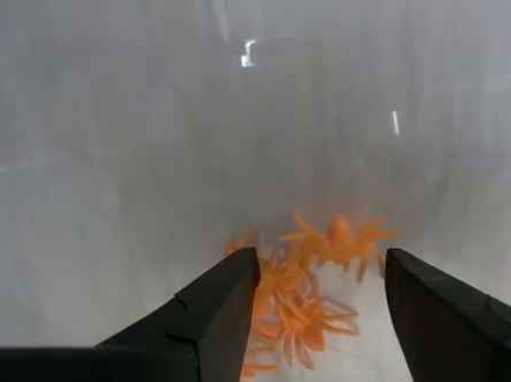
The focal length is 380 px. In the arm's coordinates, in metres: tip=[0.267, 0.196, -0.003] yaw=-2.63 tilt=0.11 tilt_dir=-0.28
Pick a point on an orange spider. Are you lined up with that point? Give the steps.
Orange spider: pixel (334, 248)
Going straight down, the gripper lands at: (328, 268)
Error right in the image ≈ 0.002 m
Error up in the image ≈ 0.006 m
Image right, in the arm's axes = (cos(yaw), sin(yaw)) = (cos(-2.63), sin(-2.63)) = (-0.872, -0.490)
Image up, in the arm's axes = (-sin(yaw), cos(yaw)) = (0.490, -0.872)
Move = error right · image right + error up · image up = 0.002 · (-0.872, -0.490) + 0.006 · (0.490, -0.872) = (0.001, -0.006) m
Goal = tip + move = (0.267, 0.196) + (0.001, -0.006) = (0.268, 0.190) m
Length of the move = √(0.001² + (-0.006)²) = 0.006 m
Lined up (within 0.02 m)? 0.006 < 0.02, so yes
